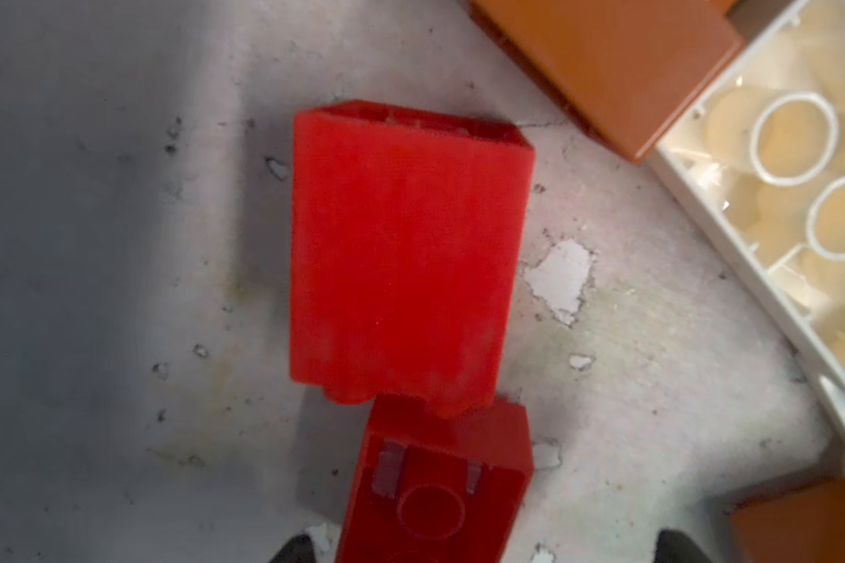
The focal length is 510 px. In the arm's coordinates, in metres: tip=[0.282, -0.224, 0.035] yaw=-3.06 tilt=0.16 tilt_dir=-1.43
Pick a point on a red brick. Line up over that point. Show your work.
Red brick: pixel (428, 520)
Going straight down, the gripper lands at: (479, 533)
Gap right in the image ≈ -0.009 m
Gap up in the image ≈ 0.006 m
Image right, in the arm's axes = (cos(yaw), sin(yaw)) = (cos(-3.06), sin(-3.06)) = (-0.997, -0.082)
Image up, in the arm's axes = (-sin(yaw), cos(yaw)) = (0.082, -0.997)
Move = gap right × image right + gap up × image up = -0.009 × (-0.997, -0.082) + 0.006 × (0.082, -0.997) = (0.009, -0.005) m
Goal = tip + move = (0.282, -0.224) + (0.009, -0.005) = (0.291, -0.229) m
Length of the move = √(0.009² + (-0.005)²) = 0.010 m
Lined up to begin with (within 0.02 m)? 0.010 < 0.02, so yes
